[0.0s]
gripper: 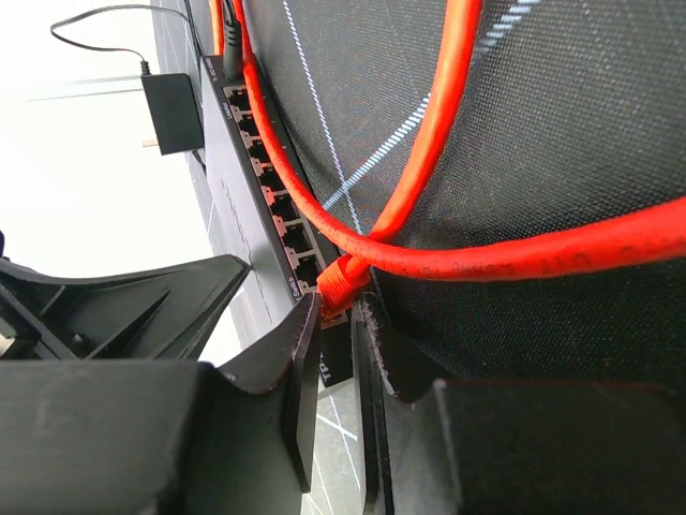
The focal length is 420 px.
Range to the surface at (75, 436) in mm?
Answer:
31 mm.
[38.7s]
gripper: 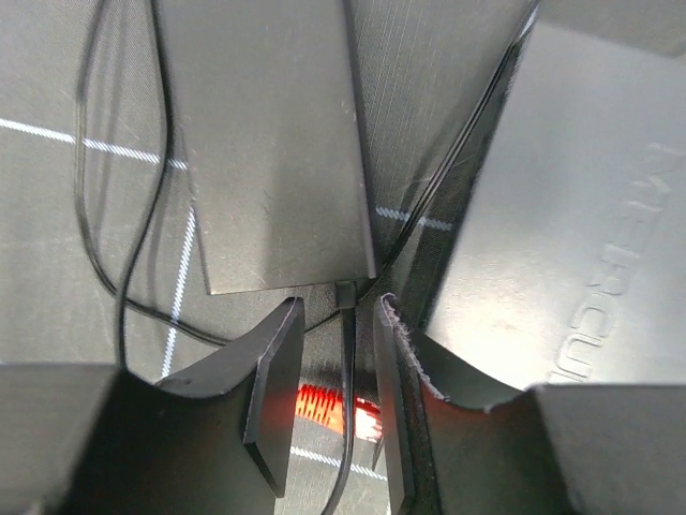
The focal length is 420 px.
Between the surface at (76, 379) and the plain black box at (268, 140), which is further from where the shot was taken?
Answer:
The plain black box at (268, 140).
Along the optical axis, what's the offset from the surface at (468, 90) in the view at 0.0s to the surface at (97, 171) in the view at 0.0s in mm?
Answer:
575 mm.
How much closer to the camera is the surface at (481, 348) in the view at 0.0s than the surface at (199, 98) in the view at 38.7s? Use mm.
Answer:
28 mm.
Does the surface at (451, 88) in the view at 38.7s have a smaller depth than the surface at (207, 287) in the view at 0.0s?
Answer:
Yes.
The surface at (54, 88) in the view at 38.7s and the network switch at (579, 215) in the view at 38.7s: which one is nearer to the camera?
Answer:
The network switch at (579, 215) in the view at 38.7s.
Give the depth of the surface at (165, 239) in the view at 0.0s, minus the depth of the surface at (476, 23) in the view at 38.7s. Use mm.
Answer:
522 mm.
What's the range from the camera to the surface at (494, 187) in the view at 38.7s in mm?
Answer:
130 mm.
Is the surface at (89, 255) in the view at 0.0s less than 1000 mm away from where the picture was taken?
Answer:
Yes.
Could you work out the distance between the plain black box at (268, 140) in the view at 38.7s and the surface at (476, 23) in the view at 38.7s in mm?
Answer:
87 mm.
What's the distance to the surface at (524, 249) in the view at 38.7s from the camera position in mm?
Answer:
131 mm.
